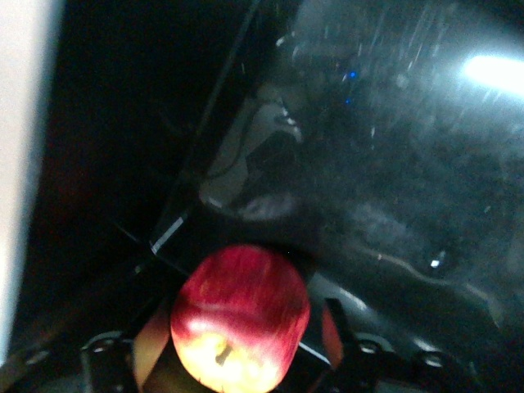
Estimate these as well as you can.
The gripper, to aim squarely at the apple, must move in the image up.
